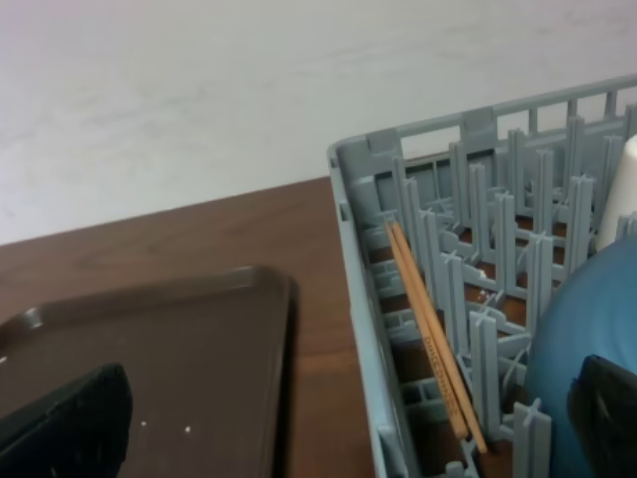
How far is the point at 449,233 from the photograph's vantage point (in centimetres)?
39.0

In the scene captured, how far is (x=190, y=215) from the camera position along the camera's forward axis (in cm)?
61.5

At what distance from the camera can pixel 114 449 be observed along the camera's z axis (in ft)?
0.304

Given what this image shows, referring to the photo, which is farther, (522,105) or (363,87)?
(363,87)

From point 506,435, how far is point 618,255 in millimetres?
113

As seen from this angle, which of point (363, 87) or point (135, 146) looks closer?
point (363, 87)

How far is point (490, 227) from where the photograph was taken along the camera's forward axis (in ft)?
1.283

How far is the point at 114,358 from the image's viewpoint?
1.288 feet

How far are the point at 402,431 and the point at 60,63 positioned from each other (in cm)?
57.9

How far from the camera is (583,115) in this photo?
17.66 inches

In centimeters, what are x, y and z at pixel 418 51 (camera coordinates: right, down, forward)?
(12.3, -22.9, 54.0)

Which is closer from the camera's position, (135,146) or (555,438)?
(555,438)

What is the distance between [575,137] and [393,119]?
227 millimetres

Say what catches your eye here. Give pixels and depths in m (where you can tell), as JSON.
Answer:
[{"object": "grey rack", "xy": [362, 168], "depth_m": 0.443}, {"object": "dark brown serving tray", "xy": [111, 355]}]

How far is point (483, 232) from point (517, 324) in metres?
0.094

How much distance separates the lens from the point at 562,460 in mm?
168

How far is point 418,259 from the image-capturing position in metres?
0.373

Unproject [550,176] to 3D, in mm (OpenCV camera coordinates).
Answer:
(183, -49, 343)
